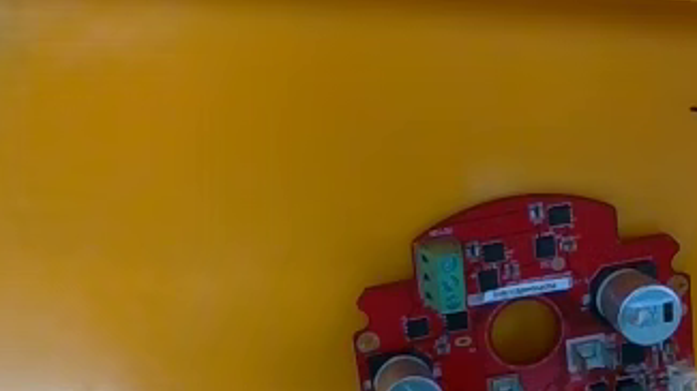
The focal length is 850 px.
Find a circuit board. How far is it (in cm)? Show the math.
Location: (524, 349)
Opposite edges: (357, 370), (691, 334)
Size in the image = sqrt((691 - 357)^2 + (370 - 334)^2) = 336 px
Actual size: about 9.2 cm
Distance = focal length * actual size / size in the image = 850 * 9.2 / 336 = 23.3 cm
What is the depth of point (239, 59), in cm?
20.2
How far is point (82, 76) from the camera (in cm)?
20.3
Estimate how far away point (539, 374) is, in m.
0.228
